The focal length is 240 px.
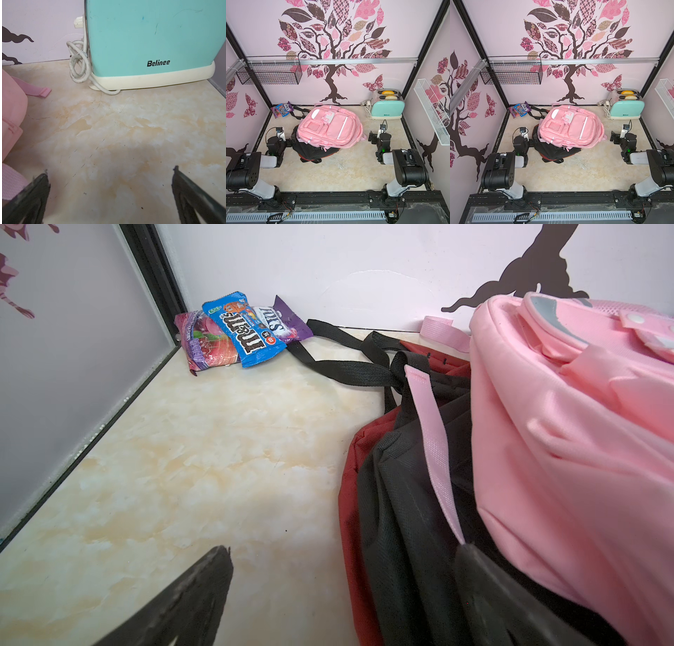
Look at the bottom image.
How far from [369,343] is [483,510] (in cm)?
26.9

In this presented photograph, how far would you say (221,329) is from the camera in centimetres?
31.8

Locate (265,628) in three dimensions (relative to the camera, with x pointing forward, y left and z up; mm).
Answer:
(140, 44, -111)

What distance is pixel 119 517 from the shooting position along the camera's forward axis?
0.585ft

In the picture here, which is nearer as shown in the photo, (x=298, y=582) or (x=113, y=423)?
(x=298, y=582)

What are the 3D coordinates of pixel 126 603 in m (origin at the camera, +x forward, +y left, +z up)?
(0.144, 0.130, -0.101)

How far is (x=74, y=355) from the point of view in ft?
0.837

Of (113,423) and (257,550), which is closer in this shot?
(257,550)

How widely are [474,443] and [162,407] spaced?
11.81 inches

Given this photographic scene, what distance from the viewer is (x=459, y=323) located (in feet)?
1.413

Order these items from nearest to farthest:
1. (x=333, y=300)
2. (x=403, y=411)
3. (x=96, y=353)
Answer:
1. (x=403, y=411)
2. (x=96, y=353)
3. (x=333, y=300)

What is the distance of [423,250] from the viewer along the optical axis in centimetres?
36.2

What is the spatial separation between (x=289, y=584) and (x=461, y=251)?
46.5cm

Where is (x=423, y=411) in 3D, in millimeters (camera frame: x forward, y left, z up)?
(173, -62, 11)

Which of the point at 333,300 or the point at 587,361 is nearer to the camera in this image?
the point at 587,361

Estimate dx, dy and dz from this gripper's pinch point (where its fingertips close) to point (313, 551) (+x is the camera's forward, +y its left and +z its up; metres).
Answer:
(0.073, 0.018, -0.033)

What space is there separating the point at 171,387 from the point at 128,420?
0.054 m

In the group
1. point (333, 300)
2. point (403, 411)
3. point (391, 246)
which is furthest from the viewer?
point (333, 300)

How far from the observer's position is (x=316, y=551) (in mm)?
169

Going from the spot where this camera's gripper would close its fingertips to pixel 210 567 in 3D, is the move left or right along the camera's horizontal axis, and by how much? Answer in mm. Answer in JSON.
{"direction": "left", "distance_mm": 45}

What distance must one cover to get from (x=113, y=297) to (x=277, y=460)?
0.303 meters

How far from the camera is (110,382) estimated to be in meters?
0.296

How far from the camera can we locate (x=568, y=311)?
20.5 cm

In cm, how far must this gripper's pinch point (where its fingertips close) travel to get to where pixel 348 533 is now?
6.3

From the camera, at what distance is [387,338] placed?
0.358 m

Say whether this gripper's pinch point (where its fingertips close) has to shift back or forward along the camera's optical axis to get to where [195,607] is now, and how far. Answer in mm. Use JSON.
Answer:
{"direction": "back", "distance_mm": 19}

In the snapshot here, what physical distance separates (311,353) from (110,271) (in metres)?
0.262
